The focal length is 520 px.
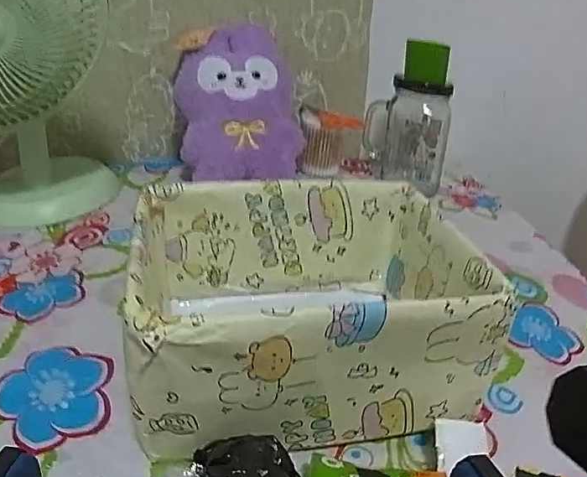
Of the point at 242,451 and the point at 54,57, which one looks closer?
the point at 242,451

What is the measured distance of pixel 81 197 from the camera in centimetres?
52.2

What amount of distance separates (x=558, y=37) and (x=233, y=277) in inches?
26.59

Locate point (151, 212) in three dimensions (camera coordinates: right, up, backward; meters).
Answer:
(-0.090, 0.018, -0.321)

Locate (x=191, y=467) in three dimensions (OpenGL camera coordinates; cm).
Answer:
(-5.0, -11.5, -23.8)

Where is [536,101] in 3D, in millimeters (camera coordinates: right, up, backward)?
(390, 228, -747)

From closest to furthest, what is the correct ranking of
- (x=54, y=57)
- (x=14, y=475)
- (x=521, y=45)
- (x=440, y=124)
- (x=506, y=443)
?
1. (x=14, y=475)
2. (x=506, y=443)
3. (x=54, y=57)
4. (x=440, y=124)
5. (x=521, y=45)

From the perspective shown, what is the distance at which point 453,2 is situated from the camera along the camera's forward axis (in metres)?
0.654

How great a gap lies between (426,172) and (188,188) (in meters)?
0.351

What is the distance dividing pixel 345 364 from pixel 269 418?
4.6cm

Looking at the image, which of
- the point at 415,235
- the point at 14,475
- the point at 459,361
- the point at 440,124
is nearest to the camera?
the point at 14,475

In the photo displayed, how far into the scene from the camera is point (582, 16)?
2.262 ft

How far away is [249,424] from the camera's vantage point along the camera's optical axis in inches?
9.46

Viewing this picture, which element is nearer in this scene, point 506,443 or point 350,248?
point 506,443

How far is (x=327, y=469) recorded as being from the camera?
0.751 ft

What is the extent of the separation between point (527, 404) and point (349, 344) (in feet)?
0.548

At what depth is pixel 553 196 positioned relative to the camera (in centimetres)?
83.6

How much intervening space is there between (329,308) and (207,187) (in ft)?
0.504

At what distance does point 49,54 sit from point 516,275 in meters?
0.472

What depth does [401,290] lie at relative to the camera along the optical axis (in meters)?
0.366

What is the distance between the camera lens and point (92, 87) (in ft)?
2.015

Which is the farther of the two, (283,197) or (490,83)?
(490,83)

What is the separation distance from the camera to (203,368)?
0.703ft
